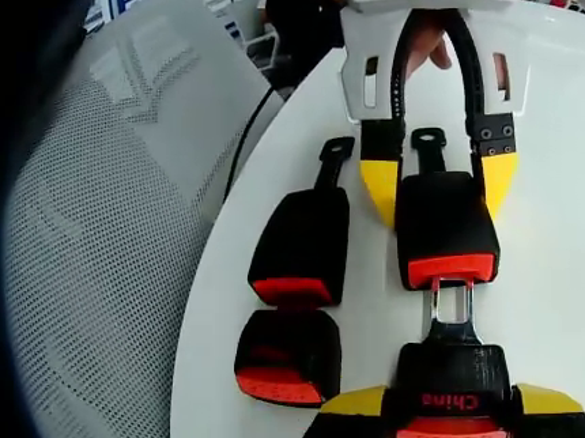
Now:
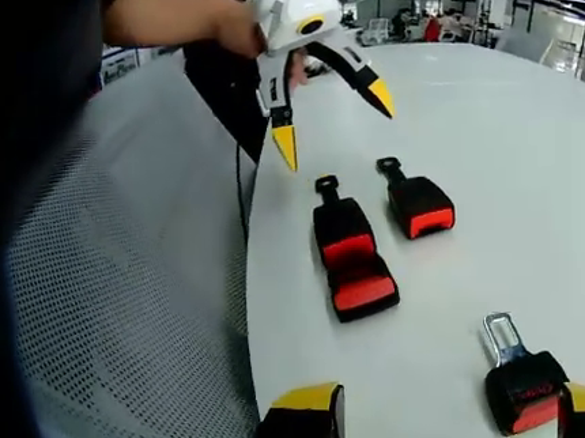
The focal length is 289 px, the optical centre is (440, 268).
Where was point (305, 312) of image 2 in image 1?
[231, 355]
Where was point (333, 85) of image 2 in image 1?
hidden
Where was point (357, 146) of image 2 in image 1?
[410, 98]
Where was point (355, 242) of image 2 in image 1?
[300, 286]
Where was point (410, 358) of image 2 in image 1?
out of view
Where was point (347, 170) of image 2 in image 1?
hidden
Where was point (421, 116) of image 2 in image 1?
hidden
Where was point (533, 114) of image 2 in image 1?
out of view
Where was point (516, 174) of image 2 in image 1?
out of view
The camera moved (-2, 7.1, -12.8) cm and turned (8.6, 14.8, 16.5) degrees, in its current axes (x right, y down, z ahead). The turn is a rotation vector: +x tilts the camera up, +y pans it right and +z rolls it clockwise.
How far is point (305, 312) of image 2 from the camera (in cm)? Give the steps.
Same point in image 1: (231, 355)
Lens distortion: too large to triangulate
Depth by eye ≈ 21.5 cm
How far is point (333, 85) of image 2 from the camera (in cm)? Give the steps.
Same point in image 1: hidden, so can't triangulate
Depth by eye ≈ 65.5 cm
